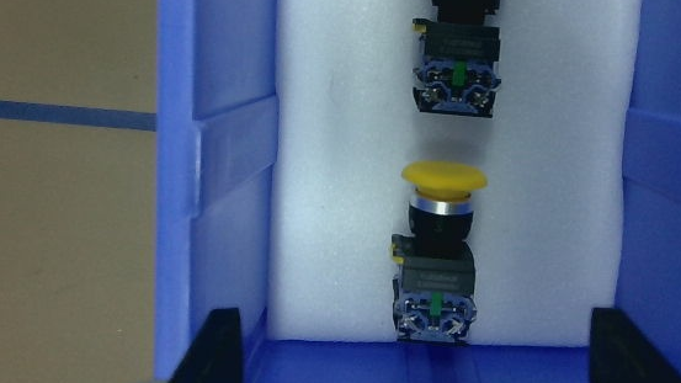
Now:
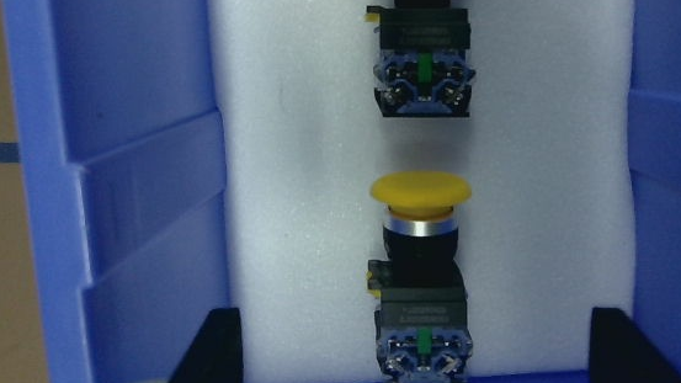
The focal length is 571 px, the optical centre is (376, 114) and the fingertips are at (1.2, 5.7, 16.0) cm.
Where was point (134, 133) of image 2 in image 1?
[228, 105]
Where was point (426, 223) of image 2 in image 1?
[447, 204]
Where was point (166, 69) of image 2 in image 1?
[249, 56]
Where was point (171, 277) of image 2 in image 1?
[237, 228]
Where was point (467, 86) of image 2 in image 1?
[492, 92]
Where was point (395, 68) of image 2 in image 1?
[435, 72]
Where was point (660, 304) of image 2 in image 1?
[640, 293]
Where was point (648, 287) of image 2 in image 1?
[629, 277]
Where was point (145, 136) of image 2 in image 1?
[234, 108]
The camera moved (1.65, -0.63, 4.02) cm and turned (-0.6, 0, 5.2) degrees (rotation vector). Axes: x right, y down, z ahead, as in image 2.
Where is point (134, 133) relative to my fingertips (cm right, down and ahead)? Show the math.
Same point in image 1: (228, 105)
Lens distortion: small
With the camera's turn undone = (228, 105) rotated by (0.6, 0, -5.2) degrees = (228, 112)
Shift in x = 228 − 134 = 94 px
Pixels from centre = 228 − 376 = -148 px
Depth = (focal length × move right − pixels from centre × move ahead) / shift = (571 × 1.65 − (-148) × 4.02) / 94 = (942.15 − (-594.96)) / 94 = 1537.11 / 94 = 16.4 cm
Right of the camera = (x − centre x) × depth / focal length = (134 − 376) × 16.4 / 571 = -7.0 cm
Down from the camera = (y − centre y) × depth / focal length = (133 − 114) × 16.4 / 571 = 0.5 cm
Offset = (right, down, depth) − fingertips = (-7.0, 0.5, 16.4) − (1.2, 5.7, 16.0) = (-8.2, -5.2, 0.4) cm
Between the fingers? no
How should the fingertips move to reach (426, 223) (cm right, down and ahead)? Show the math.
Same point in image 1: (447, 204)
Lens distortion: small
With the camera's turn undone = (447, 204) rotated by (0.6, 0, -5.2) degrees = (454, 191)
Shift in y = 191 − 223 = -32 px
Pixels from centre = 191 − 114 = 77 px
Depth = (focal length × move down − pixels from centre × move ahead) / shift = (571 × (-0.63) − 77 × 4.02) / (-32) = (-359.73 − 309.54) / (-32) = -669.27 / (-32) = 20.9 cm
Right of the camera = (x − centre x) × depth / focal length = (426 − 376) × 20.9 / 571 = 1.8 cm
Down from the camera = (y − centre y) × depth / focal length = (223 − 114) × 20.9 / 571 = 4.0 cm
Offset = (right, down, depth) − fingertips = (1.8, 4.0, 20.9) − (1.2, 5.7, 16.0) = (0.6, -1.7, 4.9) cm
Between the fingers? no
